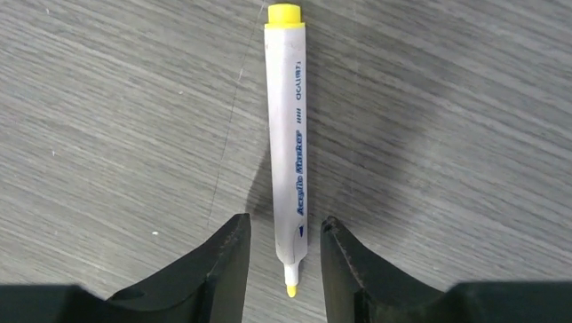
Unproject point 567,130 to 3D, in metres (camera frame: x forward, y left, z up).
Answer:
(0.123, -0.092, 0.010)

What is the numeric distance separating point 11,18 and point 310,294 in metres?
0.16

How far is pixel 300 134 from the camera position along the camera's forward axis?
0.13 m

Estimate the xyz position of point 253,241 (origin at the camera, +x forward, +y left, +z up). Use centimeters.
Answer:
(15.9, 1.3, -3.4)

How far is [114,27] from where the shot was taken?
0.14 m

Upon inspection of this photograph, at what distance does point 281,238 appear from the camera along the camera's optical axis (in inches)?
5.66

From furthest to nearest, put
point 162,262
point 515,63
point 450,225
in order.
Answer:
1. point 162,262
2. point 450,225
3. point 515,63

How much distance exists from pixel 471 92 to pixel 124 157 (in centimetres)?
13.0

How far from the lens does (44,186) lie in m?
0.17

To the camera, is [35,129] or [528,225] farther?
[35,129]

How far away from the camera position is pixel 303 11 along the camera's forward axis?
0.12 meters

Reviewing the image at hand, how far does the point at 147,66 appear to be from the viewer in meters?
0.14

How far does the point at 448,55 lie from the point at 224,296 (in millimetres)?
98

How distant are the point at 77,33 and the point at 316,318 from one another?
0.488 ft

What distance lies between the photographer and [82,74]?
0.14m

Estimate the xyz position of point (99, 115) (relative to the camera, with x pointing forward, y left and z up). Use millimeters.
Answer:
(150, 72, 18)

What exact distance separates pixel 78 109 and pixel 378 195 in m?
0.12

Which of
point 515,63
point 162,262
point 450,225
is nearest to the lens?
point 515,63

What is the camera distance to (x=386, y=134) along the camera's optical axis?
134 millimetres

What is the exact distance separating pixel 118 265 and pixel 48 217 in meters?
0.04

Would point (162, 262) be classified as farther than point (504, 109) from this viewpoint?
Yes

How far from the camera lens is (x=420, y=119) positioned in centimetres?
13.0

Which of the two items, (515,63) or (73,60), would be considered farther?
(73,60)
